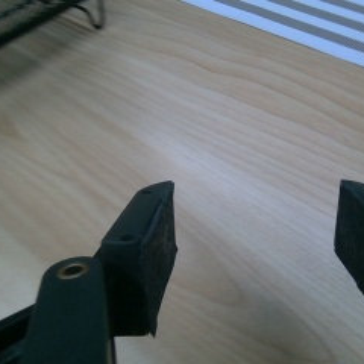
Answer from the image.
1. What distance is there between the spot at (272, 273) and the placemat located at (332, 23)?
0.195m.
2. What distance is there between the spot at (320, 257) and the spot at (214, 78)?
0.129m.
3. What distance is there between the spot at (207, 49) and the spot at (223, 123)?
0.071m.
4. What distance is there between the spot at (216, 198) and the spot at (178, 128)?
0.051m.
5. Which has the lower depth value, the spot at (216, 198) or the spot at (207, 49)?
The spot at (216, 198).
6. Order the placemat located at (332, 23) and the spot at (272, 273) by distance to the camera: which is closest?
The spot at (272, 273).
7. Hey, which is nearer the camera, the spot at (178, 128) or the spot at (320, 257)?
The spot at (320, 257).
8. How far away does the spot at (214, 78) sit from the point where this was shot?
0.209m.
